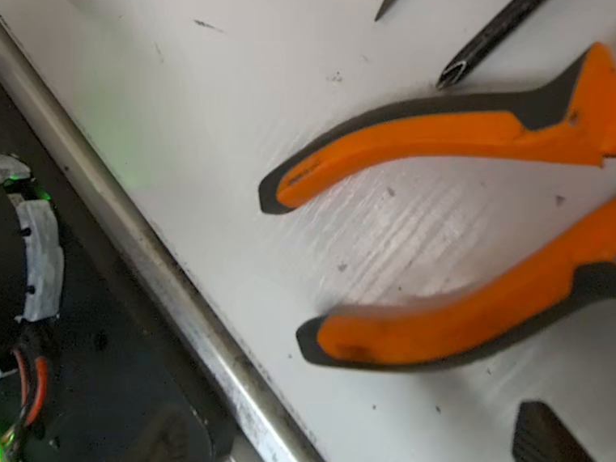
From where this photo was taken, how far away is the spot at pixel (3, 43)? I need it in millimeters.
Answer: 212 millimeters
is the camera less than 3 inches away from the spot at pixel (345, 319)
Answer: no
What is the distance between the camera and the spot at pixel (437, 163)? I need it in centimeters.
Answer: 13.5 centimeters
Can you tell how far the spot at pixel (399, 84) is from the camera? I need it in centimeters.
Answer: 13.8 centimeters
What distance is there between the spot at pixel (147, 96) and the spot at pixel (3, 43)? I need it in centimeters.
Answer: 7.7 centimeters
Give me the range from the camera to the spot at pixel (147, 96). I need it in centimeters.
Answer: 18.0 centimeters
